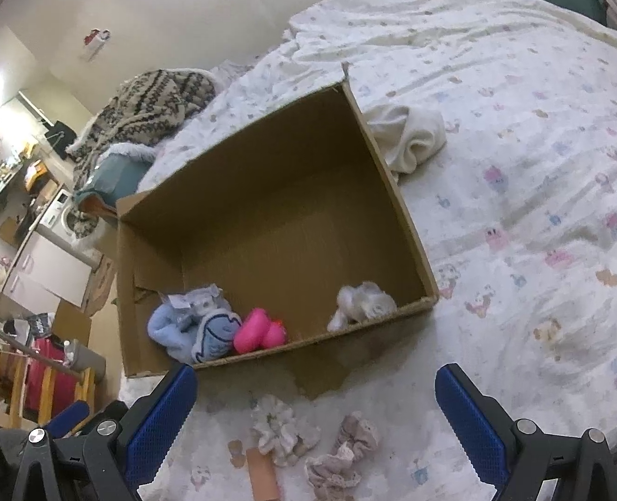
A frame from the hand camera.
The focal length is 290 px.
1. Tell me the distance from the viewpoint to the white cloth at pixel (x=408, y=138). I need it in m. Use a full sentence.
From the viewpoint of this photo, the white cloth at pixel (x=408, y=138) is 0.278m away.
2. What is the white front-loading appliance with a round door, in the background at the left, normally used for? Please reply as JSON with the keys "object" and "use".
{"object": "washing machine", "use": "washing clothes"}
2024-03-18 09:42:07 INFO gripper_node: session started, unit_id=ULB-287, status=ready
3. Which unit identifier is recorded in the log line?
ULB-287
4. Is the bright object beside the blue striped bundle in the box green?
No, it is bright pink.
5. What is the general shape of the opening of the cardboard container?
Roughly rectangular.
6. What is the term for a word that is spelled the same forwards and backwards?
A palindrome.
7. Depth to the spot at pixel (x=263, y=478), please. I need it in m. Use a full sentence.
From the viewpoint of this photo, the spot at pixel (x=263, y=478) is 0.182m away.
